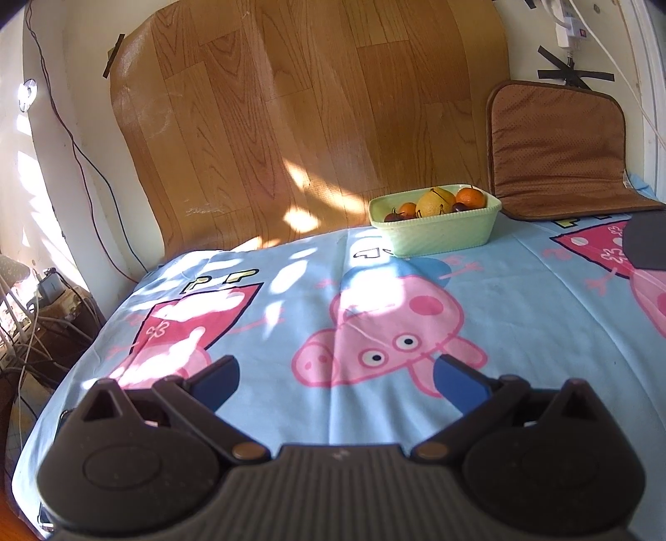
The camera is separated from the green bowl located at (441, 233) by 0.363m.
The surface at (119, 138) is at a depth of 0.497m.
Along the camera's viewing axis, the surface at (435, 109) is 0.460m out.
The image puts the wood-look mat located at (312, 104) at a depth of 0.470m.
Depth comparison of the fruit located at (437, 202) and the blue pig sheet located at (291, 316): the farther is the fruit.
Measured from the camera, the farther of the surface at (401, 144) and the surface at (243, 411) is the surface at (401, 144).
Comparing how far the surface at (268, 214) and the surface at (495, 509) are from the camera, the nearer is the surface at (495, 509).
